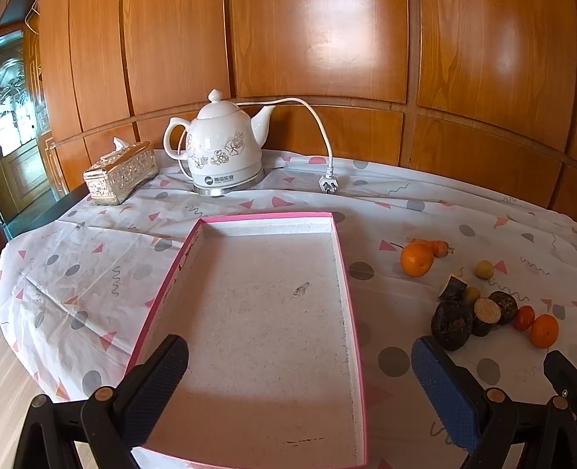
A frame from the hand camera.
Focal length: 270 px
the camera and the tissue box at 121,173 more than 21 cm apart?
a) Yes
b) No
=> a
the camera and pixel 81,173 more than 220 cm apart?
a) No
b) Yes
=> a
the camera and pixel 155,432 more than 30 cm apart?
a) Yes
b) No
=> b
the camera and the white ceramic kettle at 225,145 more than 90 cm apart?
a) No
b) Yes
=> a
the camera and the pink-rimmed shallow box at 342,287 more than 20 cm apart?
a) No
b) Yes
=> b
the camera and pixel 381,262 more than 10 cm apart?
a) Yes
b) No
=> a
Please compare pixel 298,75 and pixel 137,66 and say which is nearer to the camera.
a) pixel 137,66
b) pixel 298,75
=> b
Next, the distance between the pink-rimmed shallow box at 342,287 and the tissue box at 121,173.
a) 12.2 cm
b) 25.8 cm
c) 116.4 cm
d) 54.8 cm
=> d
